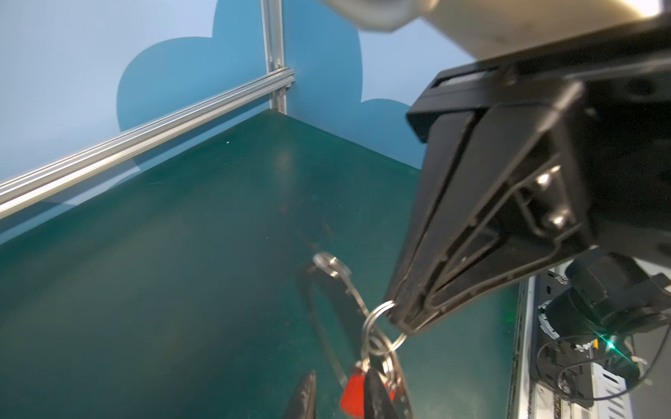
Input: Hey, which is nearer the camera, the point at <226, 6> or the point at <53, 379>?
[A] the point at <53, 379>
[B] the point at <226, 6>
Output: [A]
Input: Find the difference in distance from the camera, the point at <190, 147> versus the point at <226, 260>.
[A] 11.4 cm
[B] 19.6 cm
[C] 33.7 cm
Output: [B]
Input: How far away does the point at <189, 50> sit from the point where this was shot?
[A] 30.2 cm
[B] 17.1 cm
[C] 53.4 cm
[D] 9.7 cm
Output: [C]
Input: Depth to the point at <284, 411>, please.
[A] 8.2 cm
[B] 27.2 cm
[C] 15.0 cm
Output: [B]
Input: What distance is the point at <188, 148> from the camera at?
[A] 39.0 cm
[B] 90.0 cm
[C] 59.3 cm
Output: [C]
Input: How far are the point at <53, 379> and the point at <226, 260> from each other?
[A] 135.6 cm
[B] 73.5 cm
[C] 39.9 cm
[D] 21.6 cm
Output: [D]
